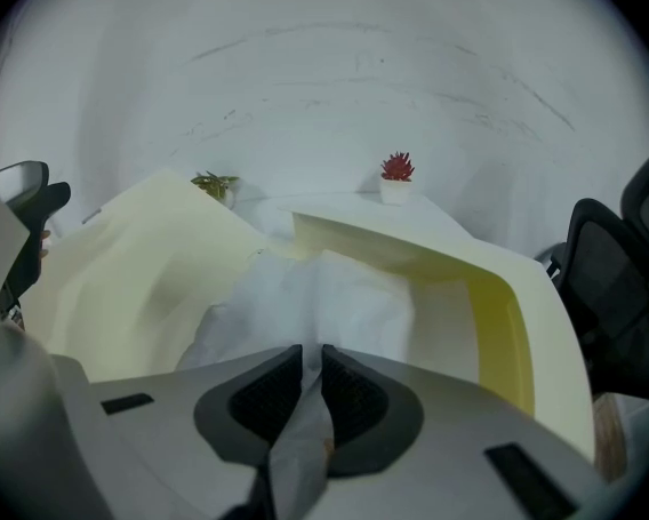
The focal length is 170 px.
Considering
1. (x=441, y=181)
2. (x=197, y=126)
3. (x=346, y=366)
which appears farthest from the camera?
(x=441, y=181)

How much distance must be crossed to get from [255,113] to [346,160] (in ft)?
0.604

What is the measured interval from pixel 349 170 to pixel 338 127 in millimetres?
81

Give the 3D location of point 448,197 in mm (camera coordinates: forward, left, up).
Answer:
(334, -283, 142)

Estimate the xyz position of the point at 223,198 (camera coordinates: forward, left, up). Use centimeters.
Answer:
(25.6, 17.1, 10.5)

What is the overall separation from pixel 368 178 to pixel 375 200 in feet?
0.167

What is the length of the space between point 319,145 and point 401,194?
16.8 cm

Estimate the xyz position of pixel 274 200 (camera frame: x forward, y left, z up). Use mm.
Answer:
(325, 99, 119)

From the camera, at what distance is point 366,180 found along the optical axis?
31.6cm

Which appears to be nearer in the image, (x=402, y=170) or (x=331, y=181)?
(x=402, y=170)

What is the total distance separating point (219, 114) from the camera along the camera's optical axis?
222mm

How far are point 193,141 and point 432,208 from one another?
47.1 centimetres

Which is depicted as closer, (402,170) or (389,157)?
(402,170)

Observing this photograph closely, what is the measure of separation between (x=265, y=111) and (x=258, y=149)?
6.8cm

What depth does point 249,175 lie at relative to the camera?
301 millimetres

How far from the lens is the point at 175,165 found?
0.265 metres

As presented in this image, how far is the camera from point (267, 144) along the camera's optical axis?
26.7cm

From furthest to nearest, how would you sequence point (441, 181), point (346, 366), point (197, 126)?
point (441, 181), point (197, 126), point (346, 366)

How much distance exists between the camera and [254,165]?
0.289 meters

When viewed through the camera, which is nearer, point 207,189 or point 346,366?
point 346,366

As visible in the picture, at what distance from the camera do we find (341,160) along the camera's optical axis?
0.292m

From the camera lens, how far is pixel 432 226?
235mm

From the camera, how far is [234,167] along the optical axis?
288 mm
